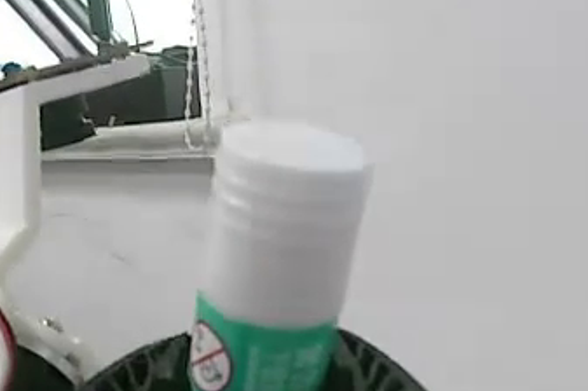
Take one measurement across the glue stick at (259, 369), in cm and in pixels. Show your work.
True size ≈ 2.0 cm
Edges: (189, 360), (321, 378)
Size in pixels = √((321 − 189)² + (378 − 360)²) = 133 px
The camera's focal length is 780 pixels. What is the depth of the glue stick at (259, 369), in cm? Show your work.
Depth = focal length × true size / size in pixels = 780 × 2.0 / 133 = 11.7 cm
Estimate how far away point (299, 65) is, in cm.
60.4
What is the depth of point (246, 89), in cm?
64.8
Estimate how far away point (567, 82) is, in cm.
45.6
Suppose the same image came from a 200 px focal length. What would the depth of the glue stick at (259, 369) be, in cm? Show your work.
Depth = focal length × true size / size in pixels = 200 × 2.0 / 133 = 3.0 cm
